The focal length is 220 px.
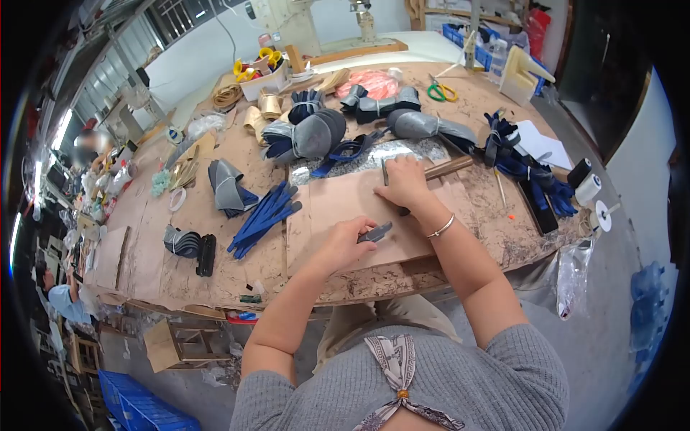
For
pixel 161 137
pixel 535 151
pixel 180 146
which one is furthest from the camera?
pixel 161 137

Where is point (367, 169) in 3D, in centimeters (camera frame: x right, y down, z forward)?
(4.6, -9.7, 49.3)

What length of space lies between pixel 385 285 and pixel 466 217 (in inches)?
8.45

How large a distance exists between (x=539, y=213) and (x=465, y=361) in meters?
0.42

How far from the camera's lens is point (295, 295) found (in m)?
0.33

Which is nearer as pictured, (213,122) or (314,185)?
(314,185)

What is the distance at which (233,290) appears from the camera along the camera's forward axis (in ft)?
1.42

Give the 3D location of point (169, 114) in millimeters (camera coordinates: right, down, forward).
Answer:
(-1084, -605, 925)

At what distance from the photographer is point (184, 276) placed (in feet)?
1.51

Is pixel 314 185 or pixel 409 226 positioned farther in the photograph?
pixel 314 185

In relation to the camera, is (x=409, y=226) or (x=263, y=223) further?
(x=263, y=223)

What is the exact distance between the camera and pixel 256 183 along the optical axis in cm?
56.5

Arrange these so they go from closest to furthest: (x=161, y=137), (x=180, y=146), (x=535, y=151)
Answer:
(x=535, y=151)
(x=180, y=146)
(x=161, y=137)

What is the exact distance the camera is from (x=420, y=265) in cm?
40.2

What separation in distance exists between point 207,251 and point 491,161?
74.6 centimetres

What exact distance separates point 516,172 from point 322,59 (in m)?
0.86

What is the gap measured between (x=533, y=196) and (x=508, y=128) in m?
0.23

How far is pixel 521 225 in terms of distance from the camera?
0.39 meters

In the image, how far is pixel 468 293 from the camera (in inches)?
11.95

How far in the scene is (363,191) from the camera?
47.4 cm

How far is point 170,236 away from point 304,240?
410 mm

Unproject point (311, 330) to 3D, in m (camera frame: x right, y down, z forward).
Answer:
(-0.190, 0.633, 1.067)

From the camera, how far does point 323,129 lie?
47.4cm
